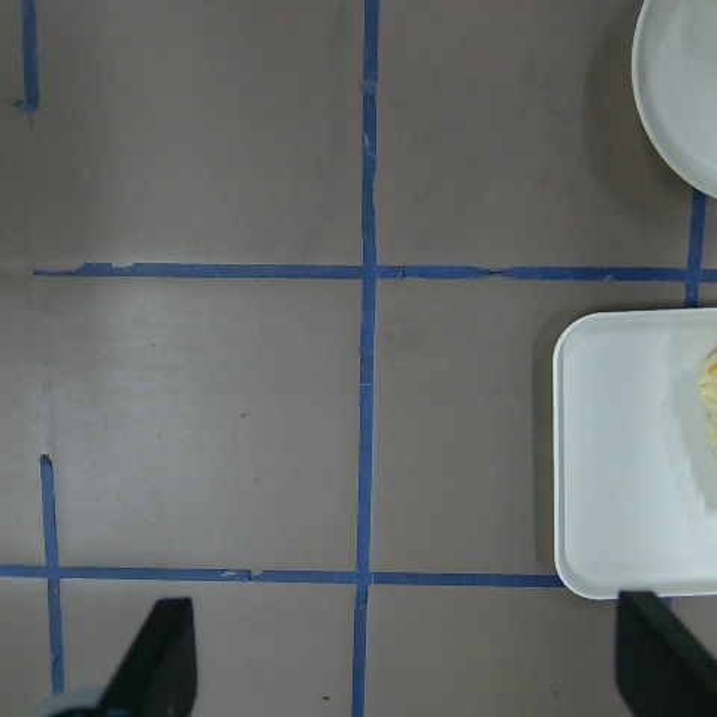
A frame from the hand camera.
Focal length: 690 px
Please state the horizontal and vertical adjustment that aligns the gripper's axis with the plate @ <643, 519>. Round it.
8 in to the right; 4 in down

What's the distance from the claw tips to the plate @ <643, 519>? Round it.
17 in

